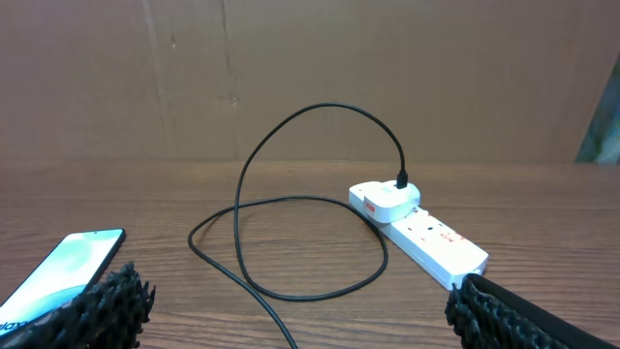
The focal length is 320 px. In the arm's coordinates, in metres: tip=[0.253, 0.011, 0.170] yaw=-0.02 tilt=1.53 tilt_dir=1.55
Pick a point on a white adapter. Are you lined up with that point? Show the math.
White adapter: at (447, 255)
Where the gripper would land if lowered vertically: below the picture
Offset right in the picture ≈ 0.144 m
Offset up in the picture ≈ 0.192 m
Picture right, in the arm's axes = (cos(yaw), sin(yaw)) = (cos(-0.02), sin(-0.02)) = (1.000, -0.020)
Picture up, in the arm's axes = (-sin(yaw), cos(yaw)) = (0.020, 1.000)
Move = offset right × picture right + offset up × picture up = 0.144 × (1.000, -0.020) + 0.192 × (0.020, 1.000) = (0.148, 0.189) m
New position = tip + move = (0.253, 0.011) + (0.148, 0.189) = (0.401, 0.200) m
Distance to move = √(0.148² + 0.189²) = 0.240 m
Lined up (within 0.02 m)? 0.240 ≥ 0.02, so no
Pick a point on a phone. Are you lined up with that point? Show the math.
Phone: at (70, 270)
Where the gripper would land if lowered vertically: below the picture
Offset right in the picture ≈ -0.272 m
Offset up in the picture ≈ 0.193 m
Picture right, in the arm's axes = (cos(yaw), sin(yaw)) = (cos(-0.02), sin(-0.02)) = (1.000, -0.020)
Picture up, in the arm's axes = (-sin(yaw), cos(yaw)) = (0.020, 1.000)
Move = offset right × picture right + offset up × picture up = -0.272 × (1.000, -0.020) + 0.193 × (0.020, 1.000) = (-0.268, 0.198) m
New position = tip + move = (0.253, 0.011) + (-0.268, 0.198) = (-0.015, 0.209) m
Distance to move = √((-0.268)² + 0.198²) = 0.333 m
Lined up (within 0.02 m)? 0.333 ≥ 0.02, so no
